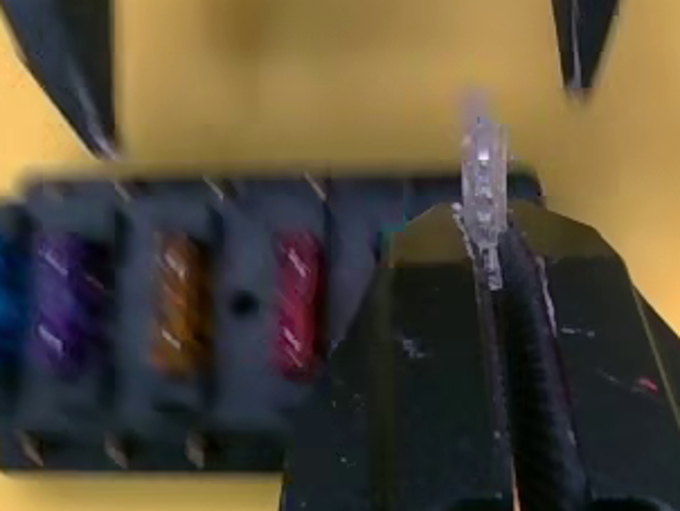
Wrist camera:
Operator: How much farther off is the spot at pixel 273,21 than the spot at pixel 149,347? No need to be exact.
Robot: ~3 centimetres
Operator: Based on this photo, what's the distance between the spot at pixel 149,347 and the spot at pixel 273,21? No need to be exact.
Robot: ~7 centimetres
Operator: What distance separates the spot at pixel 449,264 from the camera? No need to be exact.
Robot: ~8 centimetres
